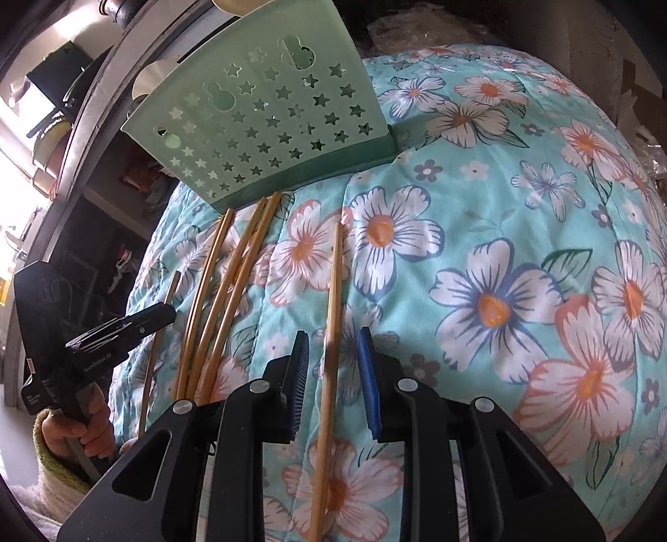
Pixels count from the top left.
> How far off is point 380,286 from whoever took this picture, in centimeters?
About 13 cm.
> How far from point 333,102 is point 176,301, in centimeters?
About 22 cm, straight-line.
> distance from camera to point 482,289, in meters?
Maybe 0.11 m.
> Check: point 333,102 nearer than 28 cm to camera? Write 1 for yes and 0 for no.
1
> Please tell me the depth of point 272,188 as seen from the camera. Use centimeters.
Around 21 cm.
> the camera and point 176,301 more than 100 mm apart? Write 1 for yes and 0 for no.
1
